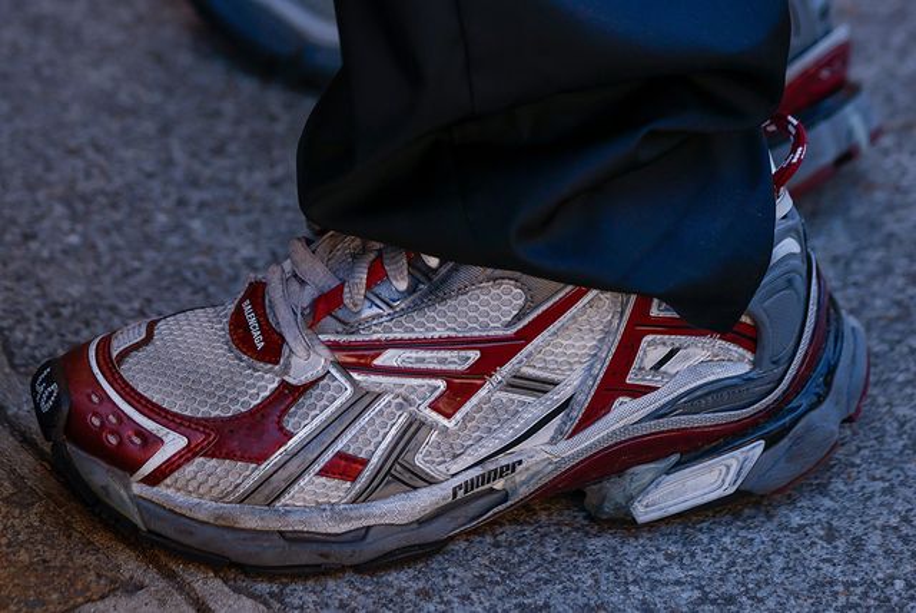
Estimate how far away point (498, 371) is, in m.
1.515
